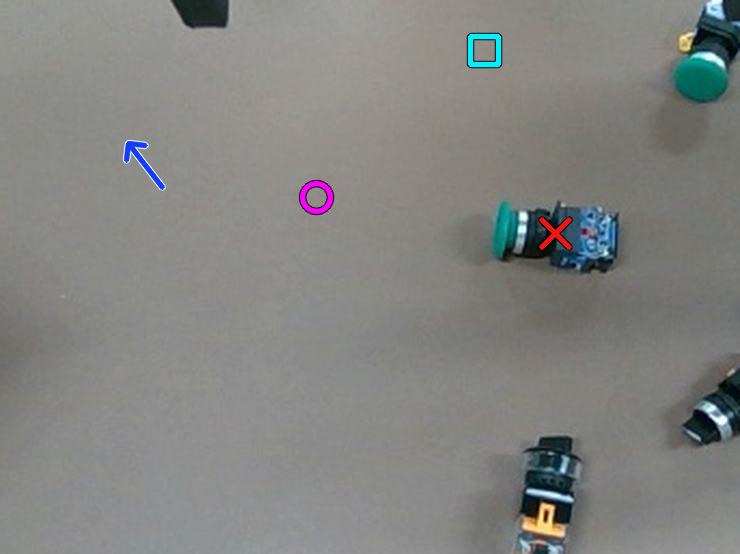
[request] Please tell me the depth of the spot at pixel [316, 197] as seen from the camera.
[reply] Around 584 millimeters.
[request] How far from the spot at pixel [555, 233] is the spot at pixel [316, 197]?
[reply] Straight line: 166 millimeters.
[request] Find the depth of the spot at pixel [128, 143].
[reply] Approximately 608 millimeters.
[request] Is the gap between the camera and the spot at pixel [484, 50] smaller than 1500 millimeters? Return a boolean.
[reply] True
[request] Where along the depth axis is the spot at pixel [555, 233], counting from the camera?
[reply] I'd say 537 millimeters.
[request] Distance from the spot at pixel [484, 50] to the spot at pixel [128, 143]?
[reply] Straight line: 267 millimeters.
